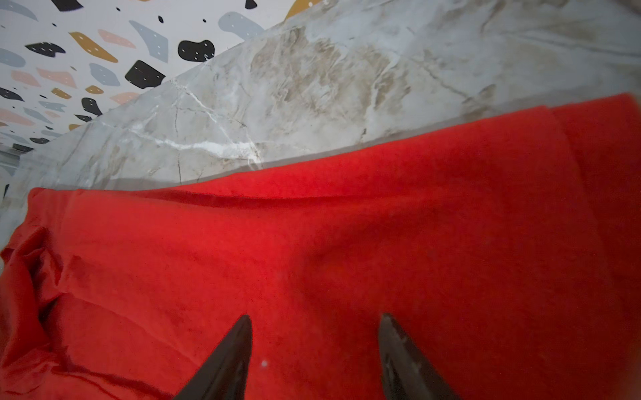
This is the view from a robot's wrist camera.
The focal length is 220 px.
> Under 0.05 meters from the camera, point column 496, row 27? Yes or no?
No.
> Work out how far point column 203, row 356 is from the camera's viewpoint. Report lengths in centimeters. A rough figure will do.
Roughly 13 centimeters from the viewpoint.
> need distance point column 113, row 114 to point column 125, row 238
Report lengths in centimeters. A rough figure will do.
I'd say 22 centimeters.
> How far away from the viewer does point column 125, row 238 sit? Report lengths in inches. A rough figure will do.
8 inches, roughly.
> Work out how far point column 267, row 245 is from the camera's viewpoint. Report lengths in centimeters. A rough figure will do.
Around 13 centimeters.
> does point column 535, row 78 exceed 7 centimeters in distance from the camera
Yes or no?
Yes.
